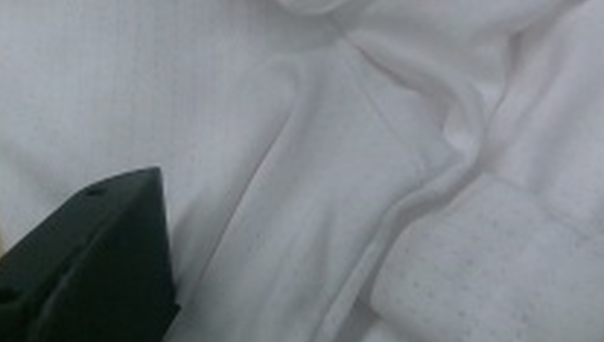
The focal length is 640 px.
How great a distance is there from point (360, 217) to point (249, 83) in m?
0.034

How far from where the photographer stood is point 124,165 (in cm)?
10.6

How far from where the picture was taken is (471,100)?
10.4 cm

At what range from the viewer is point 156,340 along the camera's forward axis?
0.294 ft

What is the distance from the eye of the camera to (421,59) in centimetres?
11.2

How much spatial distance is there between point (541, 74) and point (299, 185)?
0.156 ft

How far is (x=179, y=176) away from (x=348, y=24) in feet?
0.145

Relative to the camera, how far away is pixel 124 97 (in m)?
0.114

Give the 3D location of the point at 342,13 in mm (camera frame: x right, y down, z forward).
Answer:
(8, -30, 122)

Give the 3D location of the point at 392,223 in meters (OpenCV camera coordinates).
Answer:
(0.014, 0.008, 0.093)

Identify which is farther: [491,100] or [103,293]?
[491,100]

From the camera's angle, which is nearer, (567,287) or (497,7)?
(567,287)

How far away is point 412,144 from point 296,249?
0.082 ft

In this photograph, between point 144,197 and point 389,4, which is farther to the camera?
point 389,4

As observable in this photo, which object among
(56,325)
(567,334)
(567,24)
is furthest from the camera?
(567,24)

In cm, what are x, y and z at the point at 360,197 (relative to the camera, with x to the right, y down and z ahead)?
(0.9, 0.4, 9.6)

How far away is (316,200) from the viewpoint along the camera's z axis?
0.322 feet

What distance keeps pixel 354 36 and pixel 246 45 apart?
2.0 cm

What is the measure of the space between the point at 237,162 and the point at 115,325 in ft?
0.111

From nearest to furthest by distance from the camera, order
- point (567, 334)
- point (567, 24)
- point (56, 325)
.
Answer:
point (56, 325) < point (567, 334) < point (567, 24)

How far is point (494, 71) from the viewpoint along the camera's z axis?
108 millimetres

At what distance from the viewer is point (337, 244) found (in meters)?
0.094

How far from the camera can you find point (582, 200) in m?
0.095
